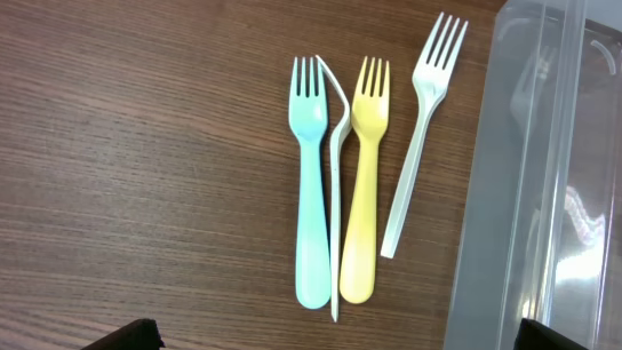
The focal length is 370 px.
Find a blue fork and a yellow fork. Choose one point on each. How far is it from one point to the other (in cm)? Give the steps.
Blue fork: pixel (309, 106), depth ~ 24.0 cm
Yellow fork: pixel (369, 108), depth ~ 24.9 cm
Gap in the image plane ~ 4.0 cm
Depth gap = 24.9 - 24.0 = 0.9 cm
Distance = sqrt(gap in the image plane**2 + depth gap**2) = sqrt(4.0**2 + 0.9**2) = 4.1 cm
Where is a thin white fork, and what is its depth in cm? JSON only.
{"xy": [433, 69], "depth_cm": 26.0}
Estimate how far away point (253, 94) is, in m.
0.24
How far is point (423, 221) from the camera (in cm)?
25.1
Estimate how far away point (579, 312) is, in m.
0.26
